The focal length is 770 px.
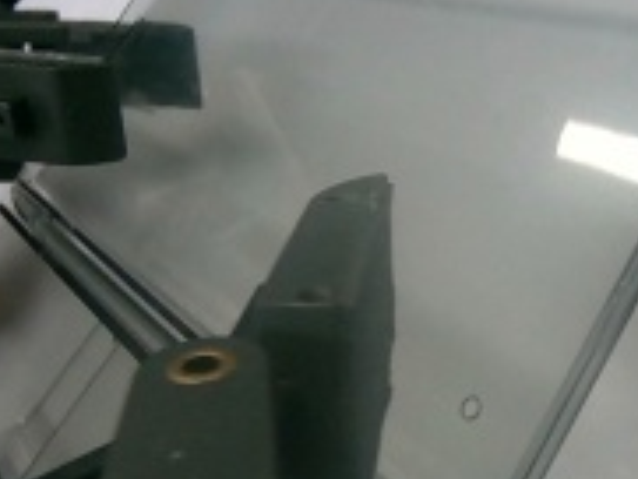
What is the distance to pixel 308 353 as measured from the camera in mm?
72

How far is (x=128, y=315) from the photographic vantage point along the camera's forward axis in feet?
0.510

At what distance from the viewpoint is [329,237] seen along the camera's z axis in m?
0.088

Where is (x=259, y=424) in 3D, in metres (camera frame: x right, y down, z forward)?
(-0.004, 0.014, 0.061)

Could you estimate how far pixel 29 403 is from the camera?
0.241 metres

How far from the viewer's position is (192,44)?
0.223 m

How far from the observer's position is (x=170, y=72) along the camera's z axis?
225 millimetres

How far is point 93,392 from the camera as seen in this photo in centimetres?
22.9

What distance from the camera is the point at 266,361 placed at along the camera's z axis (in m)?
0.071

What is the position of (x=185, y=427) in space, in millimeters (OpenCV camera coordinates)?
(-10, 15, 63)

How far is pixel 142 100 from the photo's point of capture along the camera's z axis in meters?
0.232
